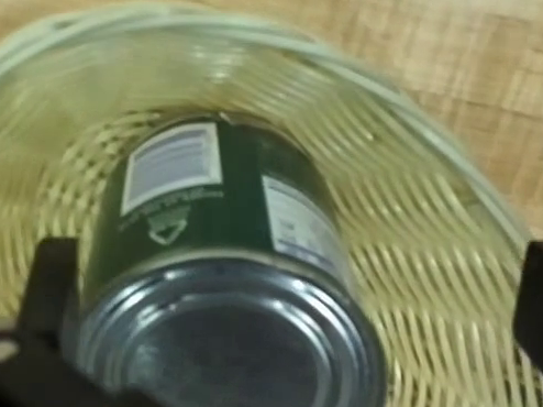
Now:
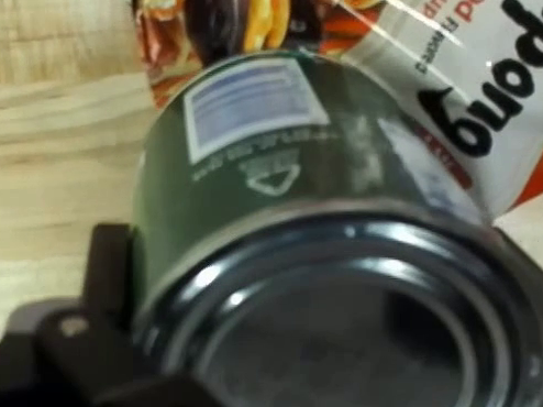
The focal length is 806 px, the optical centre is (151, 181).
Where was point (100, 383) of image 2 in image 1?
on the gripper
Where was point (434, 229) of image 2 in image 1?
moved
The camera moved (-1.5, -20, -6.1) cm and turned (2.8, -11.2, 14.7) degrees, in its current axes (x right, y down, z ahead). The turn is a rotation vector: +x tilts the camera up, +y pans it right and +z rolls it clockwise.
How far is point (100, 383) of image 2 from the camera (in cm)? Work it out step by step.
Match in image 1: it moves with the camera, so can't triangulate
Estimated depth ≈ 10.5 cm
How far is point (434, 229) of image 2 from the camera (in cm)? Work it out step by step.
Match in image 1: it moved, so can't triangulate
Estimated depth ≈ 12.1 cm
